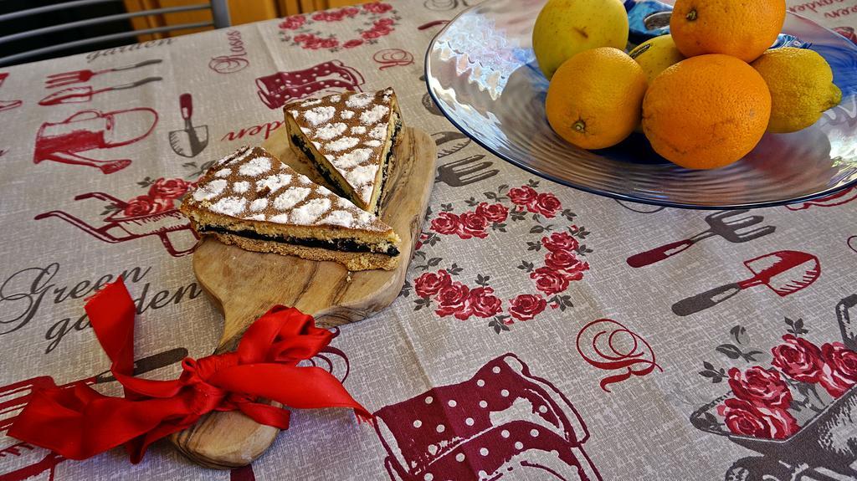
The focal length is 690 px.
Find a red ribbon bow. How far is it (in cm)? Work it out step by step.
Position in the image: (186, 394)
Edge pixels: (19, 414), (330, 373)
Size in the image = sqrt((330 - 19)^2 + (414 - 373)^2) = 314 px
Actual size ≈ 15.5 cm
Distance = focal length * actual size / size in the image = 690 * 15.5 / 314 = 34.1 cm
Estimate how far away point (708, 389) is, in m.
0.361
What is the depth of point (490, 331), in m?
0.394
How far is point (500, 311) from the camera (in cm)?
40.4
